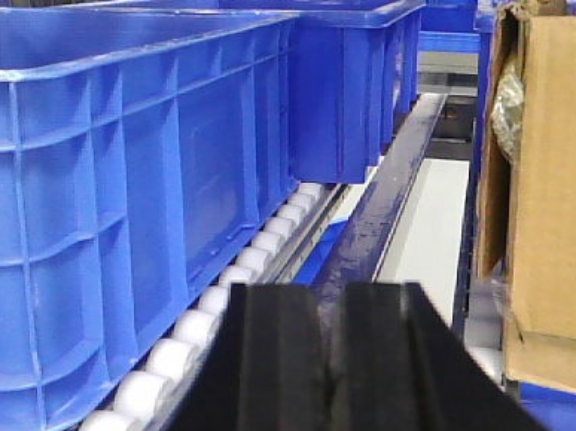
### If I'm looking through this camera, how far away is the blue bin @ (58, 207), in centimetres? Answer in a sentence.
The blue bin @ (58, 207) appears at a camera distance of 32.4 centimetres.

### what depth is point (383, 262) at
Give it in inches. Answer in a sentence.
The z-distance from the camera to point (383, 262) is 19.2 inches.

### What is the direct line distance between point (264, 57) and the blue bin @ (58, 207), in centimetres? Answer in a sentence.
As the crow flies, point (264, 57) to the blue bin @ (58, 207) is 27.3 centimetres.

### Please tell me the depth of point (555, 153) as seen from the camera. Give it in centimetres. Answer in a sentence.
The z-distance from the camera to point (555, 153) is 33.8 centimetres.

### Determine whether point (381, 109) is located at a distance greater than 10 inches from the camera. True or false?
true

